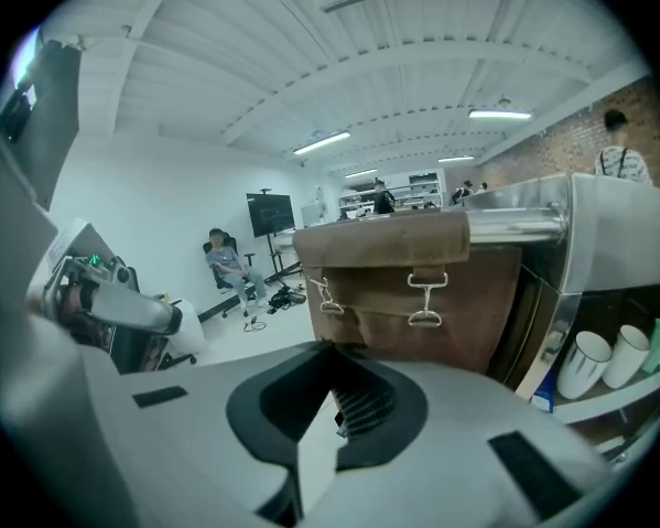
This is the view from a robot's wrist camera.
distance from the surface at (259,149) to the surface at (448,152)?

around 4.70m

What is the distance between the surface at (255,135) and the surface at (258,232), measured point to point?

around 2.01m

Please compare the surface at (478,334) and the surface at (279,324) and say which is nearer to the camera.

the surface at (478,334)

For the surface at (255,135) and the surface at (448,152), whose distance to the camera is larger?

the surface at (448,152)

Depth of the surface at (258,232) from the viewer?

around 3.26m

